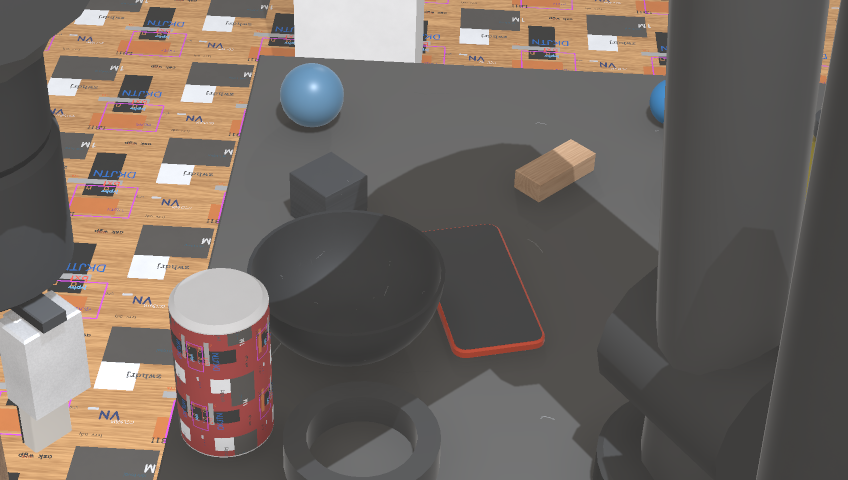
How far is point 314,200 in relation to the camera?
1.26 metres

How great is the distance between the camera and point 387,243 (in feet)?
3.98

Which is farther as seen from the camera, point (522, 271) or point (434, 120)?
point (434, 120)

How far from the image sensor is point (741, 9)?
774mm

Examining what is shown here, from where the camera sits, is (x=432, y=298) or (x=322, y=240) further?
(x=322, y=240)

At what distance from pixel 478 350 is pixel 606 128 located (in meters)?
0.33

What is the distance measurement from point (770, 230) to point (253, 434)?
39.7cm

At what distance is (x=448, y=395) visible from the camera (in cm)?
114.2

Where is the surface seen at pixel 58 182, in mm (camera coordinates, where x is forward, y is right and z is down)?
(597, -139, -22)

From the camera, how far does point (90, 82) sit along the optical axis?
308.5 centimetres

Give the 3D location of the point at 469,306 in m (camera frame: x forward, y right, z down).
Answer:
(1.207, 0.035, 0.051)

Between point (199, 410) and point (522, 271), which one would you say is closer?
point (199, 410)

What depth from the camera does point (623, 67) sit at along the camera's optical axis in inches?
125.50

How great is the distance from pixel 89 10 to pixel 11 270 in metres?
2.81

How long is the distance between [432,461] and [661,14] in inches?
96.01

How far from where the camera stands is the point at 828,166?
0.67 meters

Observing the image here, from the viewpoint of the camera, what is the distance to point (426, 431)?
1079mm
